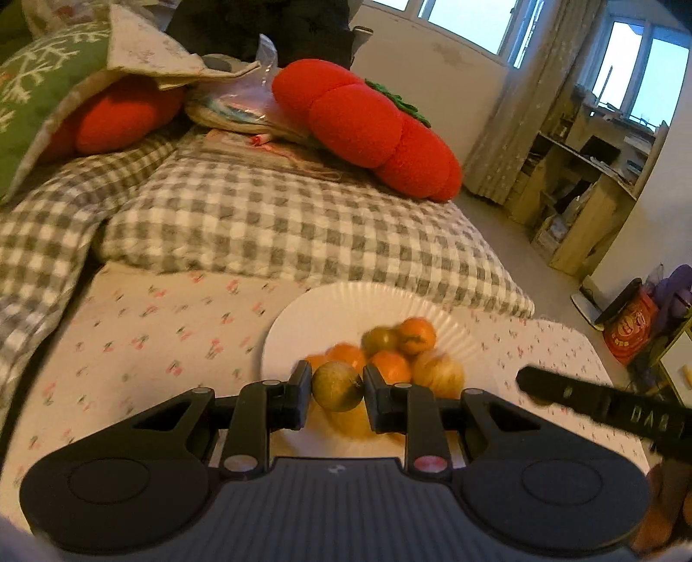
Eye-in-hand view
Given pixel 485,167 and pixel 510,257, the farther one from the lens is pixel 485,167.
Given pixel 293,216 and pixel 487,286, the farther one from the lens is pixel 487,286.
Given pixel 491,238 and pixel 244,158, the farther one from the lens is pixel 491,238.
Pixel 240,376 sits 10.1 inches from the camera.
